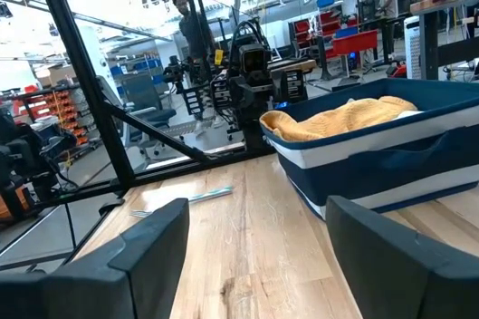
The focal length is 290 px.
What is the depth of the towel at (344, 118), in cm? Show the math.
Actual size ≈ 25.3 cm
Endpoints: (268, 128), (415, 109)
Size in pixels = √((415 − 268)² + (128 − 109)²) = 148 px
Distance from the camera = focal length × actual size / size in pixels = 290 × 25.3 / 148 = 49.6 cm
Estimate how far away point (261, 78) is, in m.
0.582
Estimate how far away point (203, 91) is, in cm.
234.6
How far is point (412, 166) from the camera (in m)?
0.377
